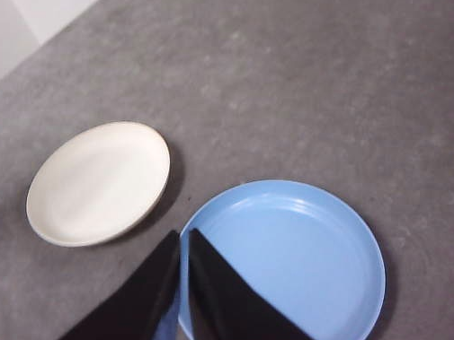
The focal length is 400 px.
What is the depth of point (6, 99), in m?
0.776
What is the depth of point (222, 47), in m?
0.690
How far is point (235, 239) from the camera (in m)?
0.434
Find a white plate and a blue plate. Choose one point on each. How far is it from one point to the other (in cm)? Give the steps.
White plate: at (98, 184), depth ≈ 55.3 cm
Blue plate: at (288, 264), depth ≈ 40.3 cm
Gap in the image plane ≈ 22.9 cm
Depth gap = 55.3 − 40.3 = 15.0 cm
Straight-line distance = √(gap in the image plane² + depth gap²) = √(22.9² + 15.0²) = 27.4 cm
